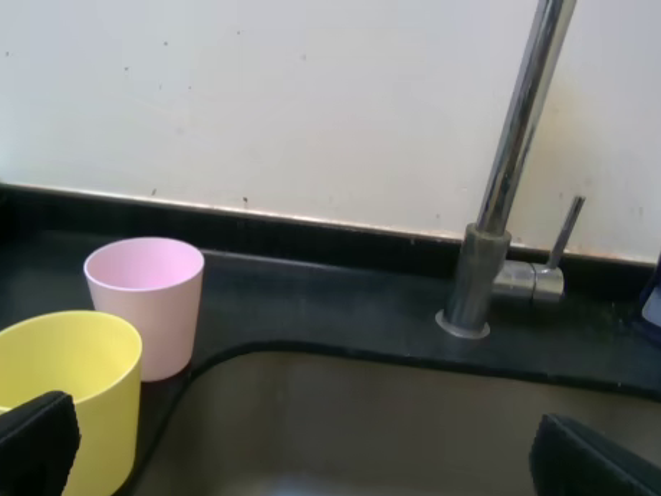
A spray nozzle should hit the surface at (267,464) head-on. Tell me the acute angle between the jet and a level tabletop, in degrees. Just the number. 20
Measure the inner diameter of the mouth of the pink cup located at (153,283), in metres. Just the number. 0.068
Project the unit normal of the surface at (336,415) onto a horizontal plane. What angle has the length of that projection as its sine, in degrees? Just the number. 85
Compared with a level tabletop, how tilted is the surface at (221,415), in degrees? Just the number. 77
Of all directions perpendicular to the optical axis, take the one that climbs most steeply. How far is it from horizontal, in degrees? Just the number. 66
